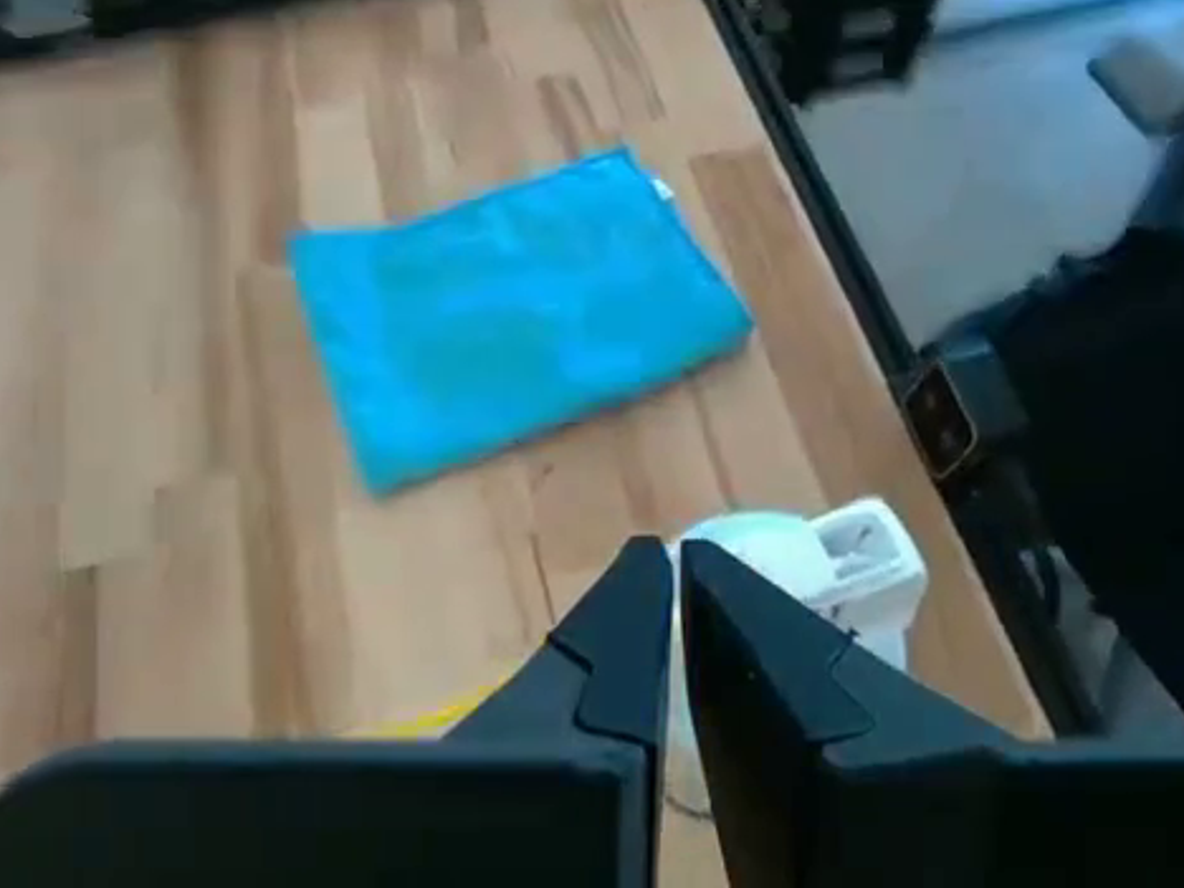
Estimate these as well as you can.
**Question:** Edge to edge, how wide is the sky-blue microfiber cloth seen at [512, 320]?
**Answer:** Something like 0.201 m.

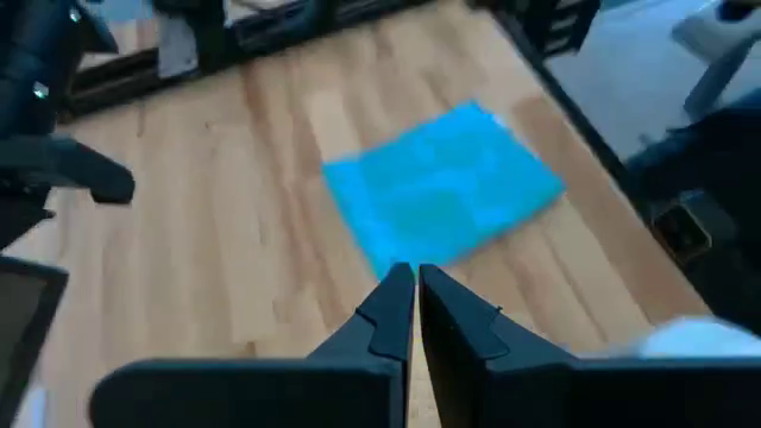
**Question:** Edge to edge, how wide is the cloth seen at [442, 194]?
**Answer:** Something like 0.206 m.

